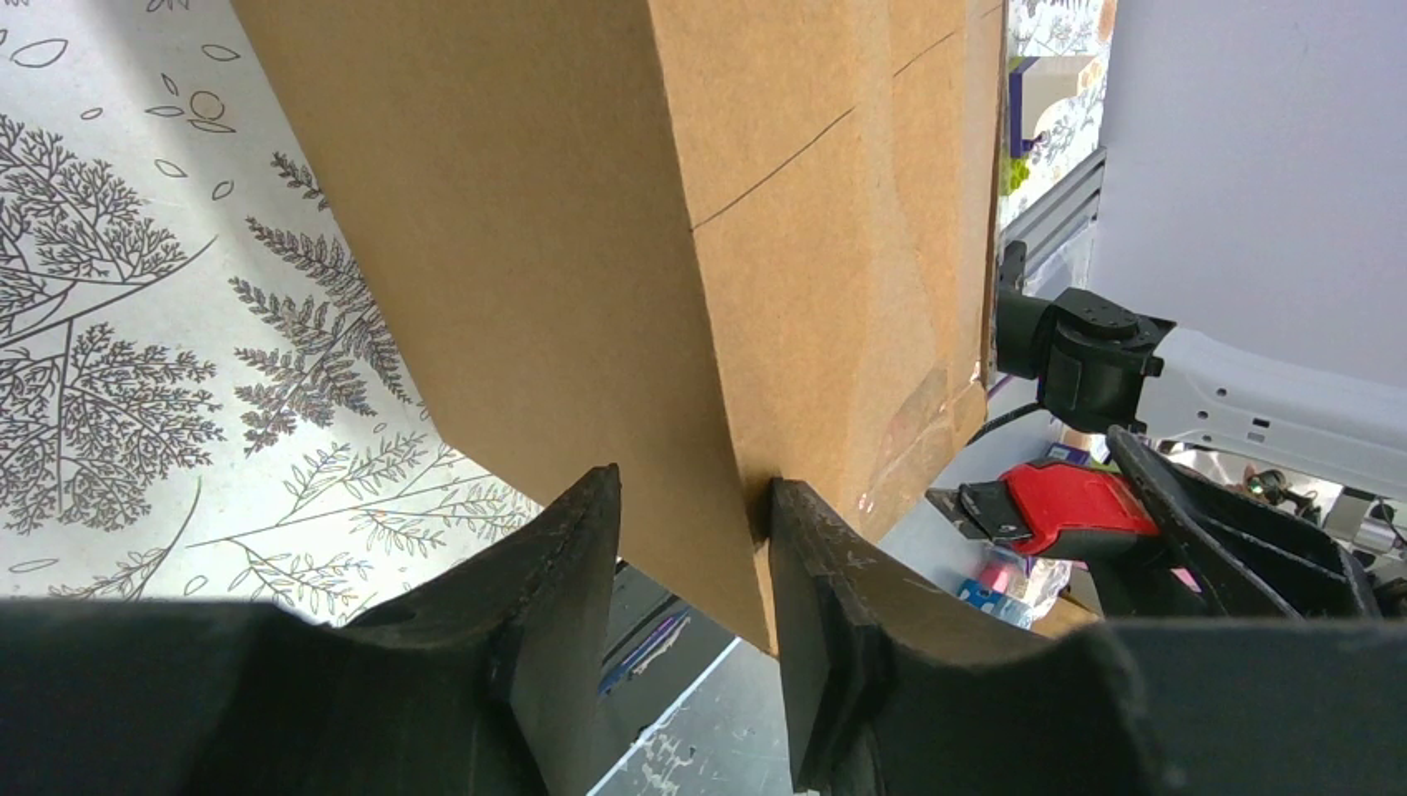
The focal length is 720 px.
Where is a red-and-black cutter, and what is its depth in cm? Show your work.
Location: (1062, 509)
Edge pixels: (1042, 461), (1042, 556)
Apparent size = 556 − 461 = 95 px
Physical size ≈ 3.1 cm
Depth = focal length × physical size ÷ apparent size = 720 × 3.1 ÷ 95 = 23.5 cm
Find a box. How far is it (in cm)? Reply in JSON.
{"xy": [661, 191], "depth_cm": 10.8}
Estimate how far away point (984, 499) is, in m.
0.21
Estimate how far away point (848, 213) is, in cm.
13.7
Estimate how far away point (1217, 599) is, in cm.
21.5
